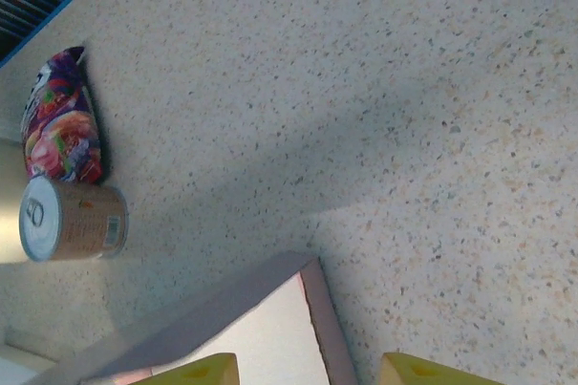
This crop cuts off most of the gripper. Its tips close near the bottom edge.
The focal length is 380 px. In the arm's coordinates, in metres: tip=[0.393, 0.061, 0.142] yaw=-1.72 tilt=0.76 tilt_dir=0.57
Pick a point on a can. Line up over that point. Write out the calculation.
Can: pixel (69, 220)
Where the gripper would land: (434, 313)
Error right in the image ≈ -0.281 m
Error up in the image ≈ 0.066 m
Image right, in the arm's axes = (cos(yaw), sin(yaw)) = (cos(-1.72), sin(-1.72)) = (-0.149, -0.989)
Image up, in the arm's axes = (-sin(yaw), cos(yaw)) = (0.989, -0.149)
Move = error right · image right + error up · image up = -0.281 · (-0.149, -0.989) + 0.066 · (0.989, -0.149) = (0.107, 0.268) m
Goal = tip + move = (0.393, 0.061) + (0.107, 0.268) = (0.500, 0.329) m
Distance to move = √(0.107² + 0.268²) = 0.289 m
Already lined up (within 0.02 m)? 0.289 ≥ 0.02, so no
